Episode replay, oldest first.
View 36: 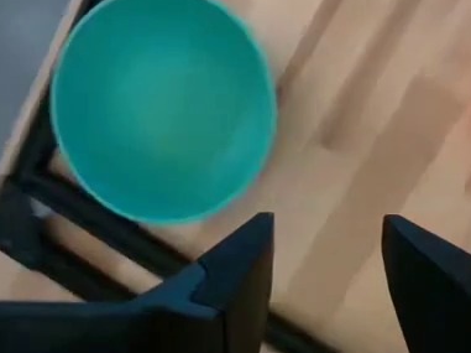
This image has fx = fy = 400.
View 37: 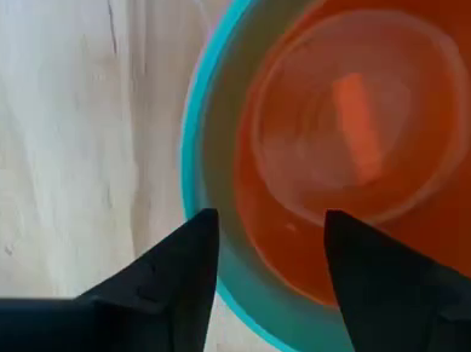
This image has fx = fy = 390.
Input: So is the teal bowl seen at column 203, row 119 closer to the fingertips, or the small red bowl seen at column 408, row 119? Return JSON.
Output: {"result": "teal bowl"}
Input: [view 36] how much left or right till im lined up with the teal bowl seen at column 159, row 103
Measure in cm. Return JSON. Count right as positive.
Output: {"right_cm": -11.3}
